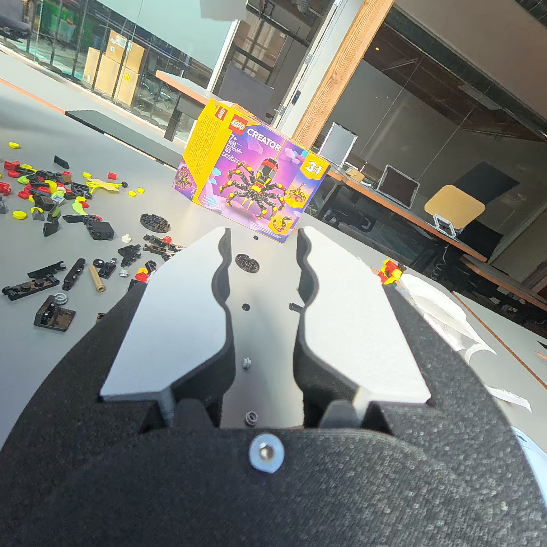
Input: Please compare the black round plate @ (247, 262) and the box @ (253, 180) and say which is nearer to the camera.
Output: the black round plate
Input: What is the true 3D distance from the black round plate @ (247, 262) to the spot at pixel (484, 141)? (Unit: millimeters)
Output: 4808mm
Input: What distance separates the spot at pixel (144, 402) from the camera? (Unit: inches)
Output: 2.4in
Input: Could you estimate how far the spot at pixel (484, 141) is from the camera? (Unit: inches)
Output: 149.9in
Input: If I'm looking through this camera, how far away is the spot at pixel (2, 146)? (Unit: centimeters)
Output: 28.3cm
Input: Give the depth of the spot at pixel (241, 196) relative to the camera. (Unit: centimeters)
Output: 41.5cm
